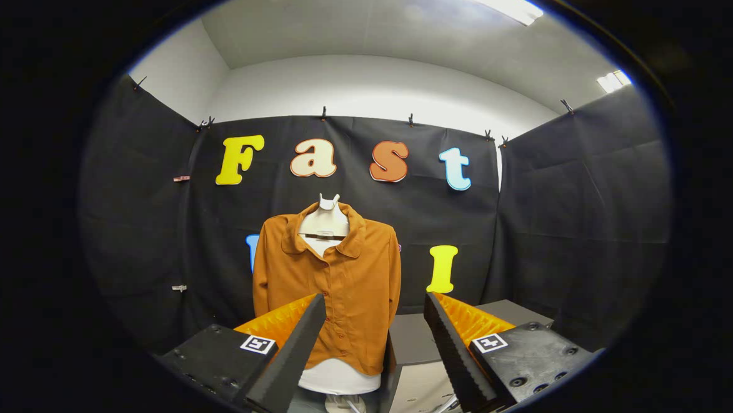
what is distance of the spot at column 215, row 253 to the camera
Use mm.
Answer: Somewhere near 817 mm.
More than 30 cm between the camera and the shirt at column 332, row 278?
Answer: Yes.
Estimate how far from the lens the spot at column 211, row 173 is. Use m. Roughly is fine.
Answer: It's about 0.88 m away.
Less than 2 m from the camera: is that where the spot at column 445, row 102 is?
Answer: Yes.
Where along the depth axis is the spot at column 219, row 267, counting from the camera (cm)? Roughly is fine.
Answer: I'd say 81 cm.
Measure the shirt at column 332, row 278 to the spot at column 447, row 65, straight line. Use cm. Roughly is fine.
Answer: About 189 cm, straight-line.
